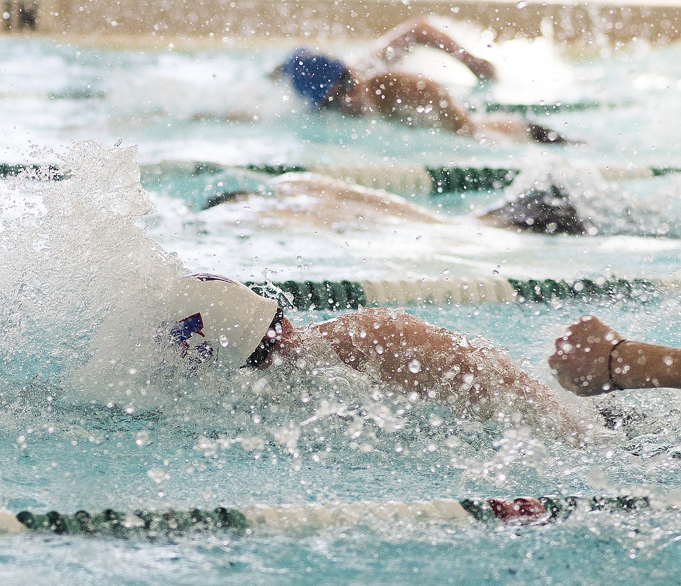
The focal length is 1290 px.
Operator: Determine the physical width of the white swim cap near [217, 318]. Tell me briefly.
Robot: 18 cm or so.
Operator: How far away from the viewer does the white swim cap near [217, 318] sit? Tell me briefly.
Robot: Roughly 277 cm from the viewpoint.
